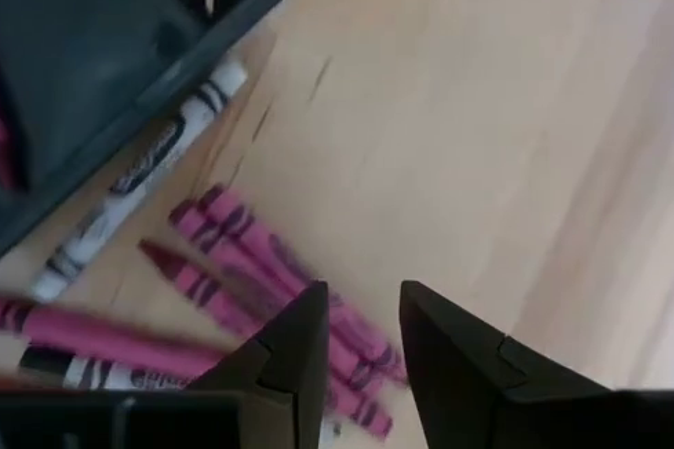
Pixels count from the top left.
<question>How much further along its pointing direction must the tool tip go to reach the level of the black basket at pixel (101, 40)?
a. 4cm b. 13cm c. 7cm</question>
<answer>a. 4cm</answer>
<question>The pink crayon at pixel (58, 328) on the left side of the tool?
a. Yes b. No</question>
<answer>a. Yes</answer>
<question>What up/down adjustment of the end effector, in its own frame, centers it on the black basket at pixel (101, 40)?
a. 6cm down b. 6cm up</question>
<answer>b. 6cm up</answer>
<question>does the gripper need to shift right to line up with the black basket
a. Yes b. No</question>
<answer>b. No</answer>
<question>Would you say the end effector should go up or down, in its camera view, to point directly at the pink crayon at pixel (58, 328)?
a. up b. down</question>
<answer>b. down</answer>
